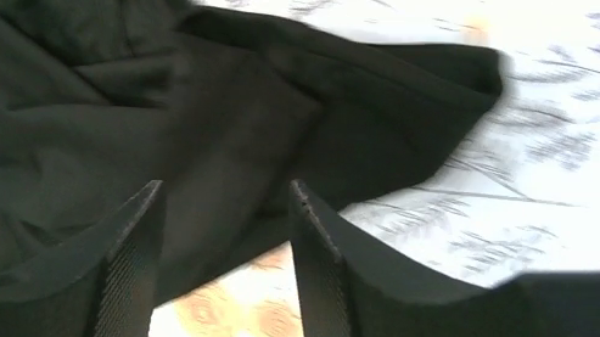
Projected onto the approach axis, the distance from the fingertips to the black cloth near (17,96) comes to 4.3 inches.
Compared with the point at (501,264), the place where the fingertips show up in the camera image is higher.
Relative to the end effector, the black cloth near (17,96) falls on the left.
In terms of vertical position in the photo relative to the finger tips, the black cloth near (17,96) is further up.
